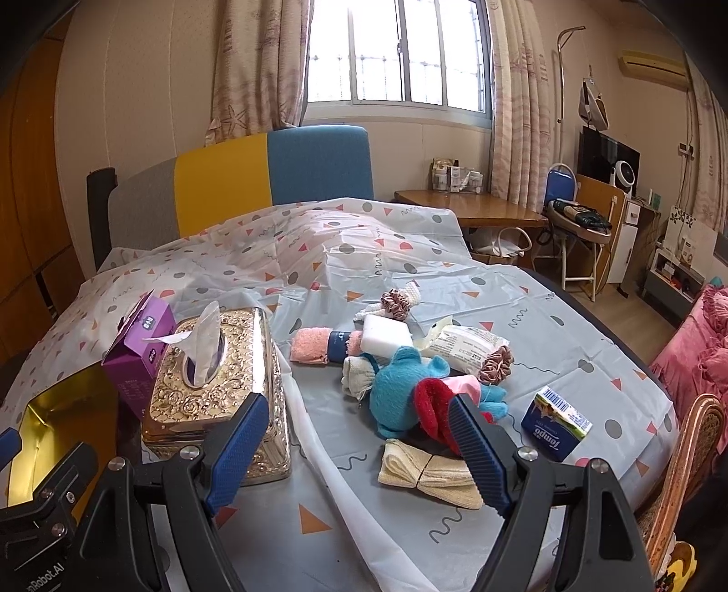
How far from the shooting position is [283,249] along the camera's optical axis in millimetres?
668

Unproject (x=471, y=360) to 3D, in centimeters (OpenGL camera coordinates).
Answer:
(14.1, -5.3, -32.4)

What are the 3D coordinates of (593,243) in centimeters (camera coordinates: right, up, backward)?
(157.3, 49.7, -132.2)

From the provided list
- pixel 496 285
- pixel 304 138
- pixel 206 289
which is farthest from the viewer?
pixel 304 138

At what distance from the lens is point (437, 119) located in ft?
3.882

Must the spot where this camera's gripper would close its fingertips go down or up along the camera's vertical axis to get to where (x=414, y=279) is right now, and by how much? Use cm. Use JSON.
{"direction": "up", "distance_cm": 11.3}

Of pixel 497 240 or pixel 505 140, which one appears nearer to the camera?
pixel 497 240

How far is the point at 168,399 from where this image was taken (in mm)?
189

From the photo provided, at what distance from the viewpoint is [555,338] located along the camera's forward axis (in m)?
0.387

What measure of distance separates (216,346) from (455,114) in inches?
65.00

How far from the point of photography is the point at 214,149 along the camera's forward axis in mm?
823

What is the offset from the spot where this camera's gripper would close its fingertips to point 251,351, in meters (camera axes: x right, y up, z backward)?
(-0.099, 0.006, -0.115)

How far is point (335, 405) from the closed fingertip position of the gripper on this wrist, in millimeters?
200

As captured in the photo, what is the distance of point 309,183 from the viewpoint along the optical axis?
36.71 inches

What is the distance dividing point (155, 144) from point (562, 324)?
163.1cm

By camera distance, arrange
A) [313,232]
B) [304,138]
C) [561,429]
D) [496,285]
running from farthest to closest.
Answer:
1. [304,138]
2. [313,232]
3. [496,285]
4. [561,429]

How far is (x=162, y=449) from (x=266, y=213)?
88.1cm

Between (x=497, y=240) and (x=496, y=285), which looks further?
(x=497, y=240)

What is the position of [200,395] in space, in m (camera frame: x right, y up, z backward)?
(-0.127, -0.063, -0.195)

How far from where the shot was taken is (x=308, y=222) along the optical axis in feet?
2.307

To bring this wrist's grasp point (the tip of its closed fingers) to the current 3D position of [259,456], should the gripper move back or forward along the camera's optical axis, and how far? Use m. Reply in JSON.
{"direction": "forward", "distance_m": 0.072}

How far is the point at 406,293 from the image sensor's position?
1.446ft

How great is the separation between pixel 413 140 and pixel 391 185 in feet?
0.891

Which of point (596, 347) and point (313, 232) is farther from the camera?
point (313, 232)

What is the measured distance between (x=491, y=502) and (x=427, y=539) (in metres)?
0.178

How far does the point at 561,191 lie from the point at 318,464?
2057mm

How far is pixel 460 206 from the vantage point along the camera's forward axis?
1.021 meters
